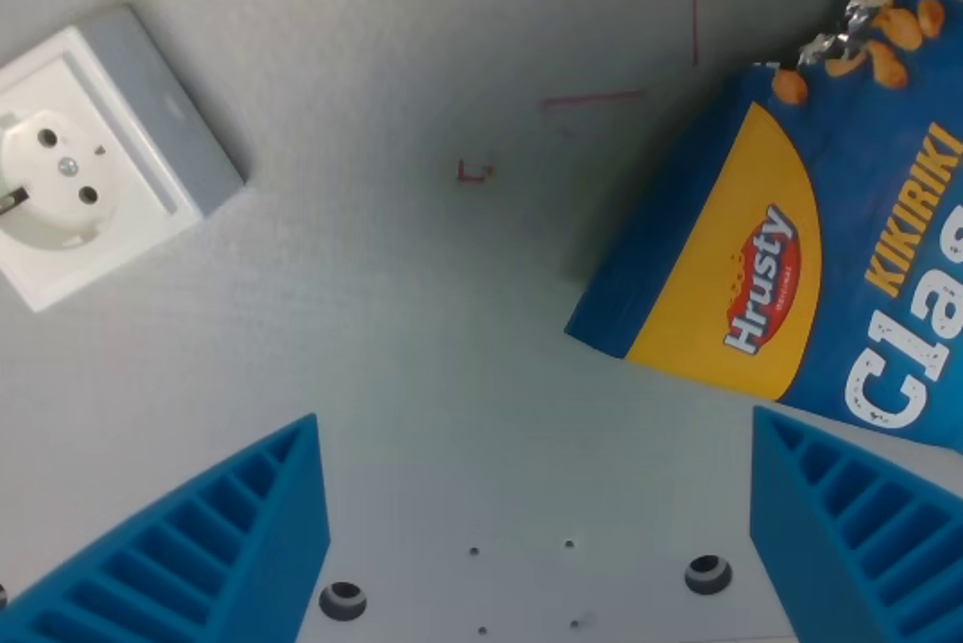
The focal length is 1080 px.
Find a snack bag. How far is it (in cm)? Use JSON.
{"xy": [879, 224], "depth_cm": 34.4}
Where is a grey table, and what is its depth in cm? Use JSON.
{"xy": [430, 366], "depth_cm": 38.9}
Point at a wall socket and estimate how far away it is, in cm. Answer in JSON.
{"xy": [83, 153], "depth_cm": 31.7}
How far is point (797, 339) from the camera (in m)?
0.357
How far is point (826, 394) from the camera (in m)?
0.369
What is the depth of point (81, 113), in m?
0.308
